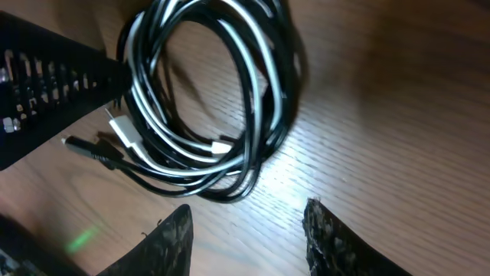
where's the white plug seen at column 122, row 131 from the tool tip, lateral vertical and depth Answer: Approximately 83mm left, 4mm up and 84mm forward.
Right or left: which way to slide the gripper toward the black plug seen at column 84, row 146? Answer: Looks like left.
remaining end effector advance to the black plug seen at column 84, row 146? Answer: Something like 96mm.
